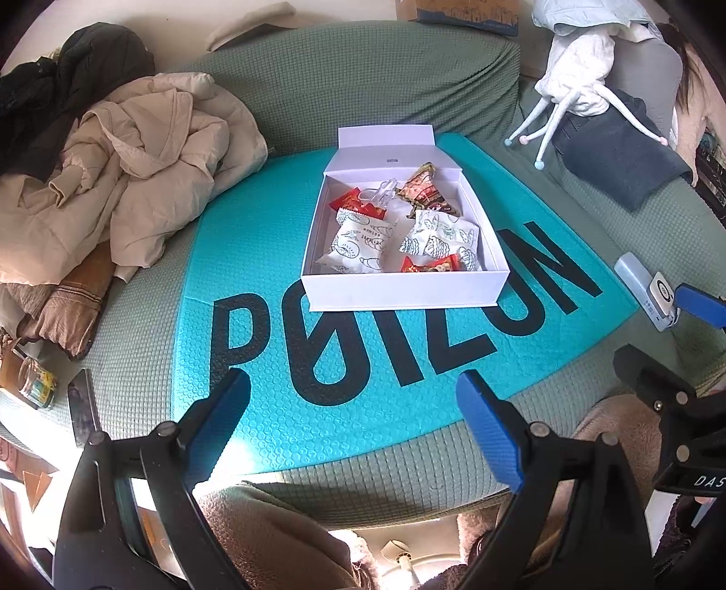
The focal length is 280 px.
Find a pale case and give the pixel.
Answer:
(649, 286)

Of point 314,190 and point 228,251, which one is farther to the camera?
point 314,190

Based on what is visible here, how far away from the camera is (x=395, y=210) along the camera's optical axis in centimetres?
42.2

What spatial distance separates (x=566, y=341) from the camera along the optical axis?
253 mm

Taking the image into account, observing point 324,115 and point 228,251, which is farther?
point 324,115

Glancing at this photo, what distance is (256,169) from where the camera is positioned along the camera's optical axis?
0.548m

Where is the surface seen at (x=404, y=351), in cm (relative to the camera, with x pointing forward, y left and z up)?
(28.2, -5.2, -6.1)

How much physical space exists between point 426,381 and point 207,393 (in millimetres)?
234

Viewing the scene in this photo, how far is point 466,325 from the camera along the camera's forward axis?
0.292m

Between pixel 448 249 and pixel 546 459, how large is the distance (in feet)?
0.930

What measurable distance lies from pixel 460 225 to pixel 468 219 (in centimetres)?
6.5

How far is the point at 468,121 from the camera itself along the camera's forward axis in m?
0.598

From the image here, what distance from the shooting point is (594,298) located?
0.274 m

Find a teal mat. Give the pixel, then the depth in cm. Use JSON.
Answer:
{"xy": [254, 254], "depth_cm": 39.2}

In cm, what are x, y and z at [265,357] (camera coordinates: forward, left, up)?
(29.0, 9.8, -7.2)

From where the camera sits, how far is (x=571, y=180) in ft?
1.514

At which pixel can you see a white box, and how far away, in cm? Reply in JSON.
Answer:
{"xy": [399, 291], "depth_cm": 28.9}

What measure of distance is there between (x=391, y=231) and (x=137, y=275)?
464mm

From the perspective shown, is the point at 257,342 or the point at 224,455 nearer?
the point at 224,455

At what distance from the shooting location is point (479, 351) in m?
0.269
